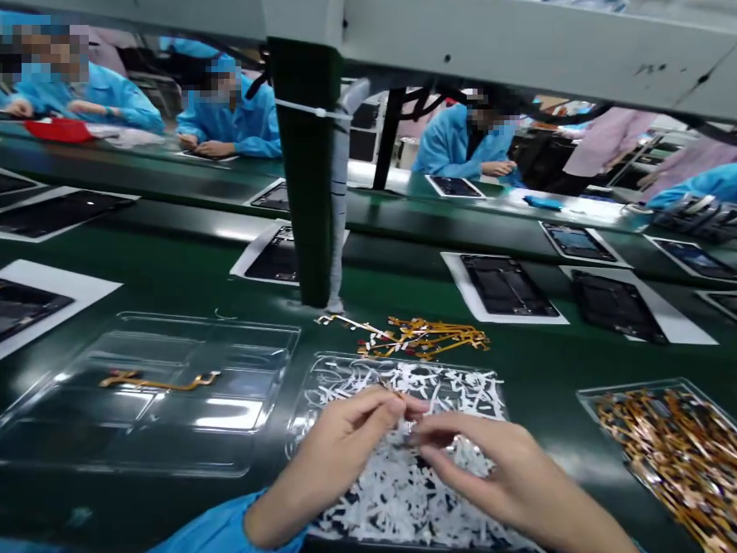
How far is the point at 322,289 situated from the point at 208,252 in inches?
13.30

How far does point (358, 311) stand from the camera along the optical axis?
0.472 m

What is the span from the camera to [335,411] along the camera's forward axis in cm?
21.8

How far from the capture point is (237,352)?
388 mm

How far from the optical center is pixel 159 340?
39.8cm

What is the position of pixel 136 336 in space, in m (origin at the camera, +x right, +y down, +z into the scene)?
(-0.347, 0.118, 0.400)

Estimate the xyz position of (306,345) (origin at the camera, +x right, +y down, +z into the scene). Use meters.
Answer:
(-0.096, 0.142, 0.405)

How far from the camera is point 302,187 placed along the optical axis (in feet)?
0.846

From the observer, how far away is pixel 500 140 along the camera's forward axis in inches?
46.98

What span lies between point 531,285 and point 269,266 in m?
0.607

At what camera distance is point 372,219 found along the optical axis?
1022 mm

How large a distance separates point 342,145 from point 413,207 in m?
0.772

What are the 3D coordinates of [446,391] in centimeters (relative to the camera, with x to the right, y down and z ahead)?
(11.1, 21.6, 36.1)

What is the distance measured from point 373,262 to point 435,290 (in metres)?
0.168

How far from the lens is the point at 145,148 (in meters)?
1.038

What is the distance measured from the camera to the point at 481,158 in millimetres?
1238

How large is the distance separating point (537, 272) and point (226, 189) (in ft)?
3.075
